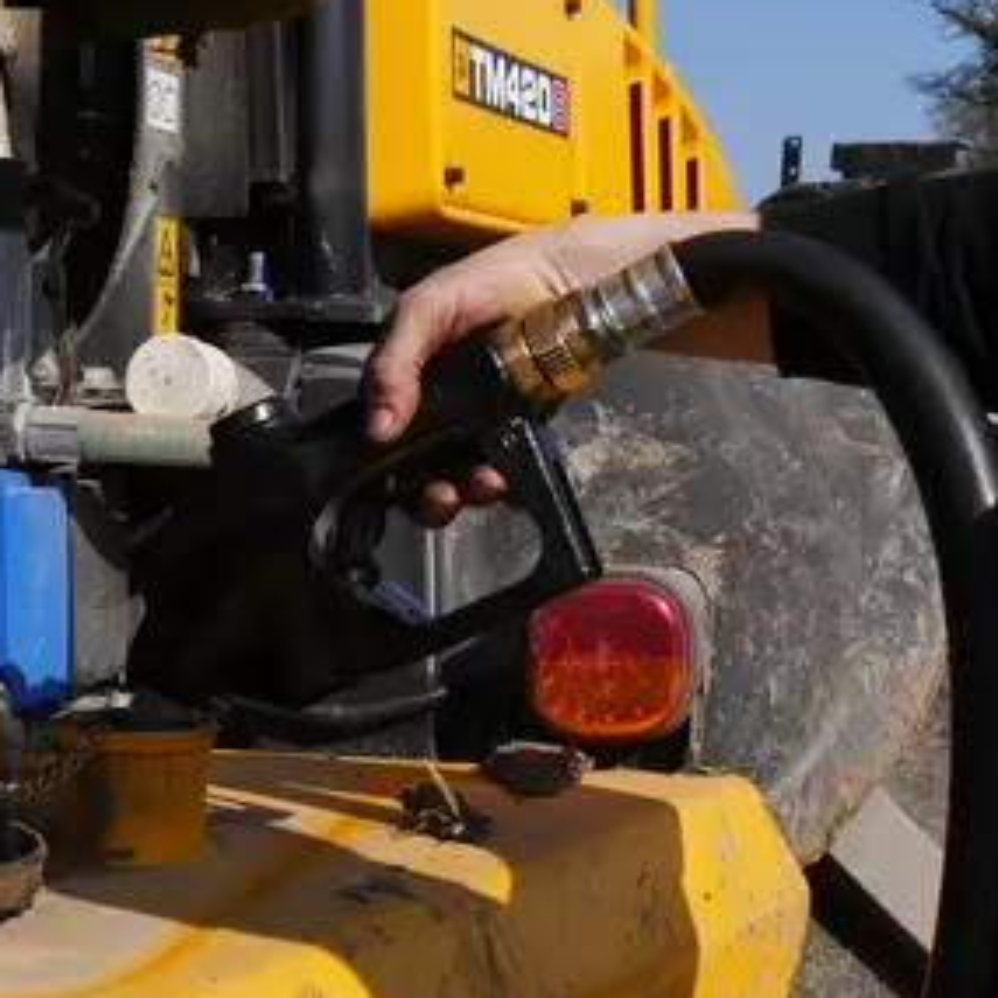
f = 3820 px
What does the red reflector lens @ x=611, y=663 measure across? 0.09 meters
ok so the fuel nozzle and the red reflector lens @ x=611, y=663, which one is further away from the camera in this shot the red reflector lens
